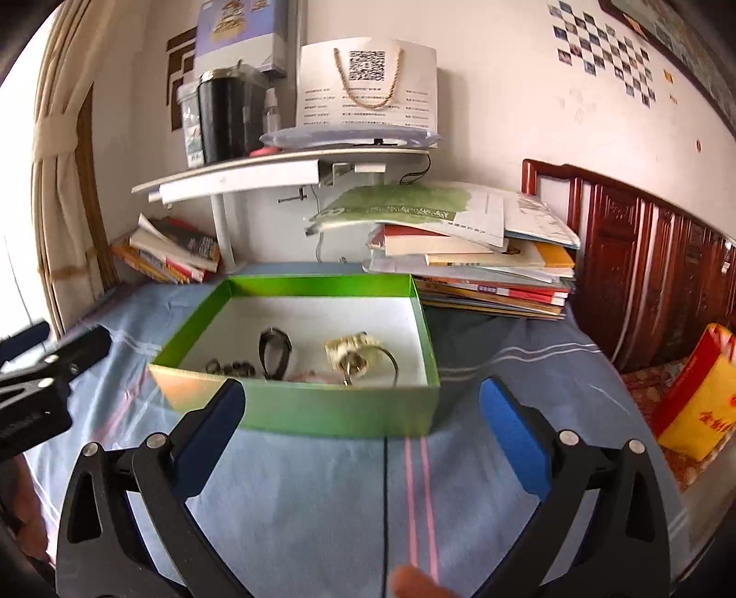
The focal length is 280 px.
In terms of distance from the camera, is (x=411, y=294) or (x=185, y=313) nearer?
(x=411, y=294)

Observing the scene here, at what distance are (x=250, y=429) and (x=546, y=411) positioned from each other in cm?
31.2

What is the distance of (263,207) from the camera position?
60.2cm

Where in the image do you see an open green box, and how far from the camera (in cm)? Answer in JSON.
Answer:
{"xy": [322, 410], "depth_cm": 22.1}

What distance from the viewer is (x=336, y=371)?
0.309 metres

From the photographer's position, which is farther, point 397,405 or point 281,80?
point 281,80

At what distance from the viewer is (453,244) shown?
35.1 centimetres

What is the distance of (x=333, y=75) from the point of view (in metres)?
0.356

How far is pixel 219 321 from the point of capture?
0.359m

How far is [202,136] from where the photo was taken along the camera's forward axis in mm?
330

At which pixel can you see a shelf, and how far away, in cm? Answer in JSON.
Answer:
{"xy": [276, 166], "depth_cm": 28.8}

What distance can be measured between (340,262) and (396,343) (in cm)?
35.6

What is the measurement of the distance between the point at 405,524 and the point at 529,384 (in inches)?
8.30

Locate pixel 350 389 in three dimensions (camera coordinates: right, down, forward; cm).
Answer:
(-1.0, 6.9, 20.7)

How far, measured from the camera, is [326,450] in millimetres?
231

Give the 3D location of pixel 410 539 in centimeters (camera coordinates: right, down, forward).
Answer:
(3.4, 18.1, 15.3)

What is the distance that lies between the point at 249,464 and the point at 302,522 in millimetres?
76

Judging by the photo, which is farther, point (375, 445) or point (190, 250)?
point (190, 250)

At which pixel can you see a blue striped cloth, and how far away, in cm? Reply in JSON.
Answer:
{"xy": [299, 497], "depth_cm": 18.7}

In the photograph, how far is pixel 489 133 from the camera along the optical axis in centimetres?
48.5
